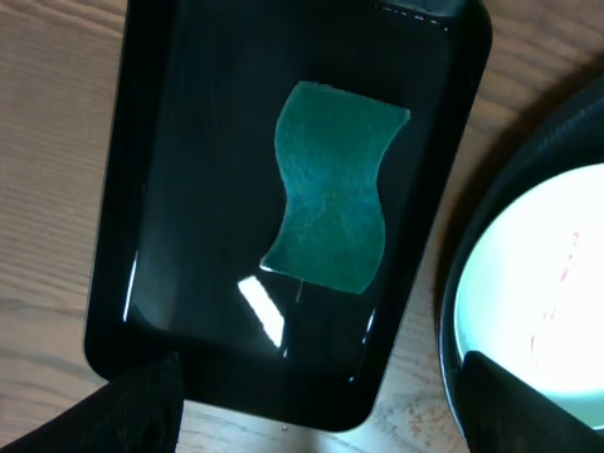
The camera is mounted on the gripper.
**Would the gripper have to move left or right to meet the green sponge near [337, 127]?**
right

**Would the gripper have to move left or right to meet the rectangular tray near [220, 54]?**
left

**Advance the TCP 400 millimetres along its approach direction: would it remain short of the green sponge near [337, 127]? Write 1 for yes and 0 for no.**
0

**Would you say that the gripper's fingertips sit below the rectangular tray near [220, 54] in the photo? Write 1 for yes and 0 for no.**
1

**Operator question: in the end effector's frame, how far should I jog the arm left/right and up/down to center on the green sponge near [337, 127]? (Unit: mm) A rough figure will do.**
11 right / 21 up

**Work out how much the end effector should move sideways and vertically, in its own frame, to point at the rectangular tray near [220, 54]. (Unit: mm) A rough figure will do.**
61 left / 57 up

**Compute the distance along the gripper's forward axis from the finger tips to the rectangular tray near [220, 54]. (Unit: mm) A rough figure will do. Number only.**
202

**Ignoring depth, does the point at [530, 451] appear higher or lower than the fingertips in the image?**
lower

